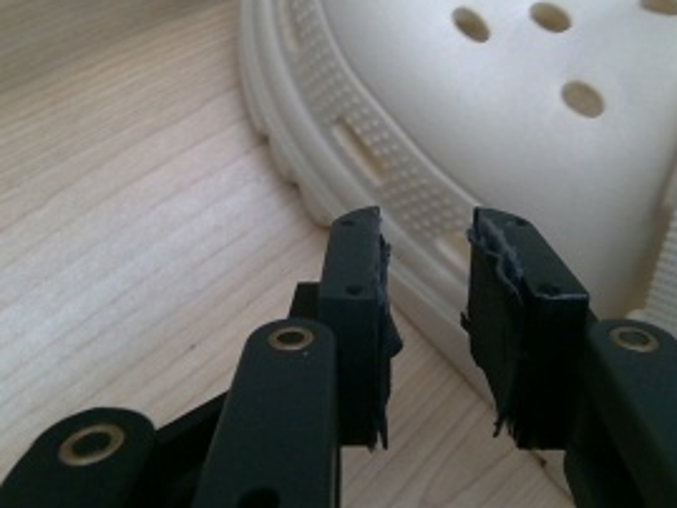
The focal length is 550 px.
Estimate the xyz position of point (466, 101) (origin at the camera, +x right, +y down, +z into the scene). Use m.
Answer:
(0.026, -0.031, 0.109)

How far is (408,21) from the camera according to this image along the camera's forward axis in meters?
0.11

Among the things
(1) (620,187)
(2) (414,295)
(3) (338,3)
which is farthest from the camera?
(2) (414,295)

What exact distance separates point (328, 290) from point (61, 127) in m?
0.11

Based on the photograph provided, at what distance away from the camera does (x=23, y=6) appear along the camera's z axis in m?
0.15

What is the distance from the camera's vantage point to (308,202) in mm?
152

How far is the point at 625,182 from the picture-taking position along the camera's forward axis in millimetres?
97

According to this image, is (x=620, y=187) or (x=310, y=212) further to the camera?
(x=310, y=212)

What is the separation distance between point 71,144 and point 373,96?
0.09 metres

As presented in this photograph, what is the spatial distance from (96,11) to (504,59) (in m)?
0.12

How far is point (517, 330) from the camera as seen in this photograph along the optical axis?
0.08 metres

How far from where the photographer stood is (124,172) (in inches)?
5.92

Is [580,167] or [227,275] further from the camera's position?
[227,275]

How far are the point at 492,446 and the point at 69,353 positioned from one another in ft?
0.38

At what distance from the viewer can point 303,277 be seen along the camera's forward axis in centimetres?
15.3

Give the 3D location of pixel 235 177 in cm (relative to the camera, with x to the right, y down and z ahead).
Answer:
(-2.9, -2.2, 15.6)

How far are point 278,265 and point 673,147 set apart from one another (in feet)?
0.33

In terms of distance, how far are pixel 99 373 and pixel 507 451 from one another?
0.11 m

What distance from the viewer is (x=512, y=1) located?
0.11 meters

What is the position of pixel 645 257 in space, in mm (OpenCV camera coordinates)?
(57, 1, 98)

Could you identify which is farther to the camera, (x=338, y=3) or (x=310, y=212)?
(x=310, y=212)

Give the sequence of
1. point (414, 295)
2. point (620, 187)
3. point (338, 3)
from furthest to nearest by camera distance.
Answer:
point (414, 295), point (338, 3), point (620, 187)

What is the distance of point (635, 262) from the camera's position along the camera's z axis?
99 mm
